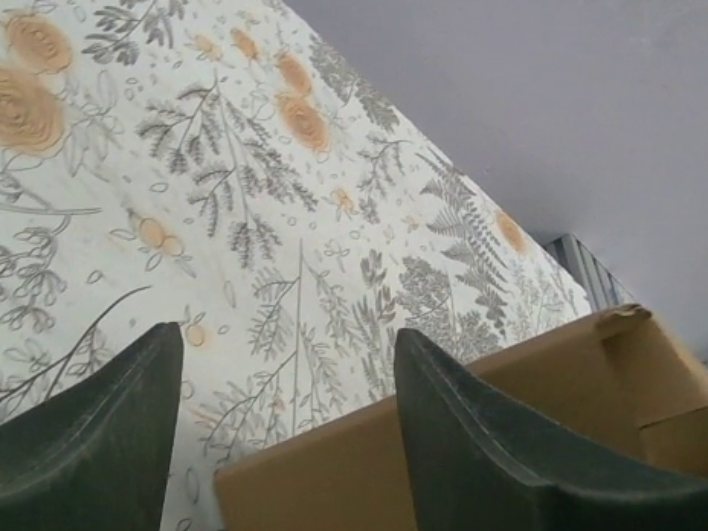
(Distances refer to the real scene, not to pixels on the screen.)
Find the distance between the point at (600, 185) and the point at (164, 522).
~0.549 m

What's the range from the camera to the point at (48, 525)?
~0.067 m

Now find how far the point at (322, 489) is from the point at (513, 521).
~0.109 m

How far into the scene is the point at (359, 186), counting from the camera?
~0.387 m

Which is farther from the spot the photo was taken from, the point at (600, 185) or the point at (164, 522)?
the point at (600, 185)

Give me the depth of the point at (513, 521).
~0.072 m

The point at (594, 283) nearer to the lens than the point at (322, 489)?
nope

